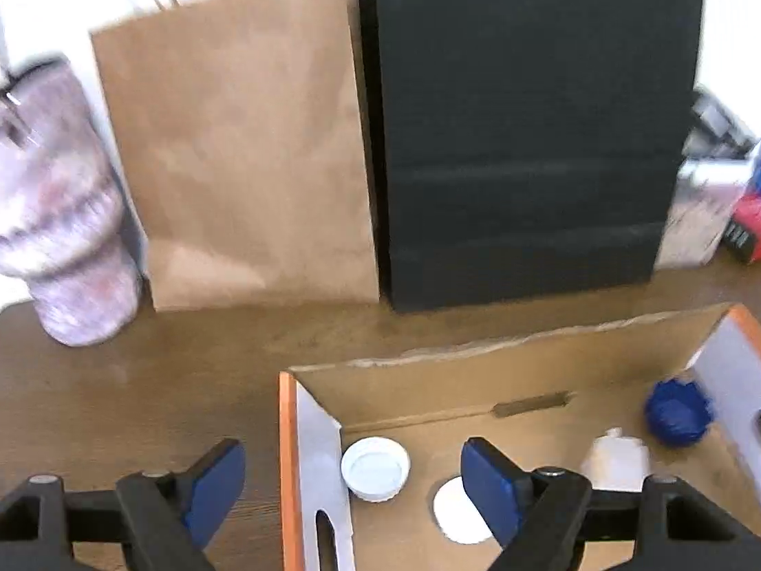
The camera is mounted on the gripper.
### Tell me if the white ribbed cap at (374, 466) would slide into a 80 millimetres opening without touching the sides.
yes

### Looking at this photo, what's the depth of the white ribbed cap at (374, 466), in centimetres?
31 centimetres

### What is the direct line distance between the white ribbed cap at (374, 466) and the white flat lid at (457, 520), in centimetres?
6 centimetres

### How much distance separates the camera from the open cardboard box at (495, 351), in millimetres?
311 millimetres

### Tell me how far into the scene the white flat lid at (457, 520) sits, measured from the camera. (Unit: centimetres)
28 centimetres

